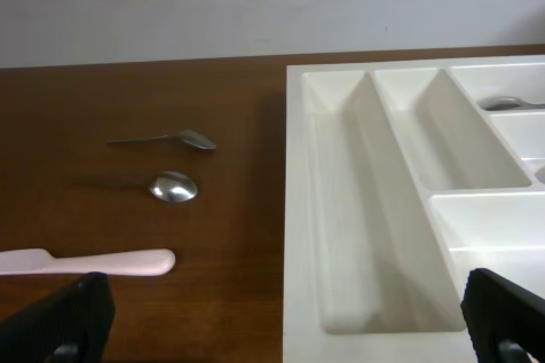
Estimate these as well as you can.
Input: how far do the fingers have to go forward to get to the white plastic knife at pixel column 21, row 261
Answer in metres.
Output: 0.145
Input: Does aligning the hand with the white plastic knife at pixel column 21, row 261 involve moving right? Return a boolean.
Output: false
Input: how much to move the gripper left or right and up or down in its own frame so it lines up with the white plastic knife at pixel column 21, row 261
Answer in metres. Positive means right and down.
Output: (-0.204, 0.121)
